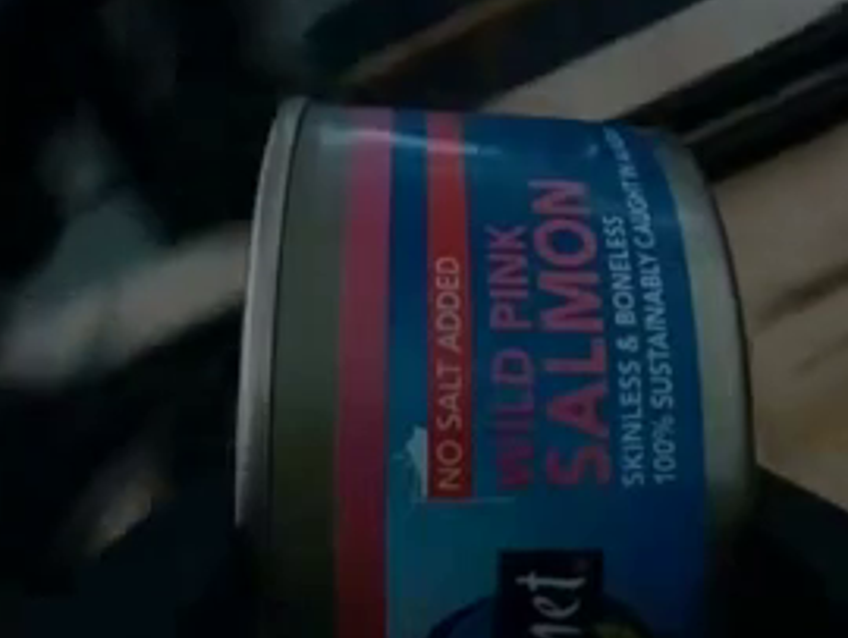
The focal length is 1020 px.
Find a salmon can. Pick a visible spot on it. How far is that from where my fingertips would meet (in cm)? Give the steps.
Where the fingertips would meet: at (485, 487), depth ≈ 10.9 cm
Salmon can: at (494, 498), depth ≈ 7.9 cm
Forward = object depth - fingertip depth = 7.9 - 10.9 = -3.0 cm
Right of the fingertips ≈ -0.2 cm
Down from the fingertips ≈ -0.4 cm
Distance = sqrt(forward^2 + right^2 + down^2) = sqrt((-3.0)^2 + (-0.2)^2 + (-0.4)^2) = 3.0 cm
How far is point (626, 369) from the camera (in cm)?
8.3
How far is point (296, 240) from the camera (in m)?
0.087
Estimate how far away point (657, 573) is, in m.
0.081
